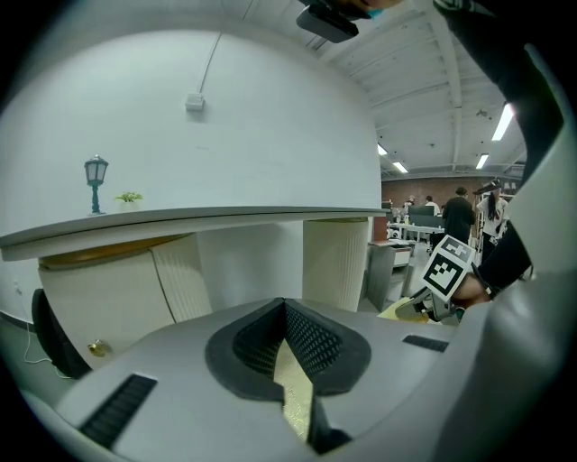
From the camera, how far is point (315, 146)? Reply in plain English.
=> 85.7 cm or so.
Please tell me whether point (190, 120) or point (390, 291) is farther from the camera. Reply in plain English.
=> Point (390, 291) is more distant.
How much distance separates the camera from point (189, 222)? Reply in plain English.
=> Approximately 12.9 cm.
